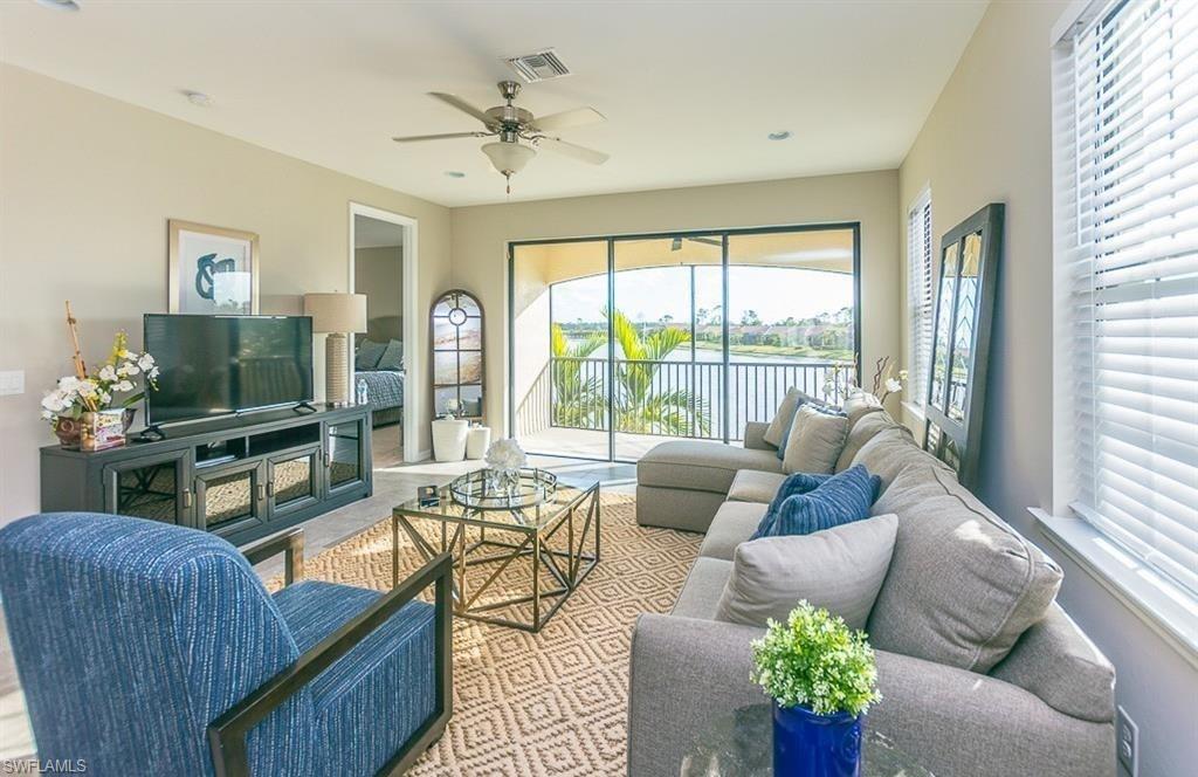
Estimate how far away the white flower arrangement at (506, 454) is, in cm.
308.6
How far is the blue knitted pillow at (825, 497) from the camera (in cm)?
168.8
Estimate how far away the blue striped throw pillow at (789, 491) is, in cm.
205.5
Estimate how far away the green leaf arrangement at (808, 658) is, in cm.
89.3
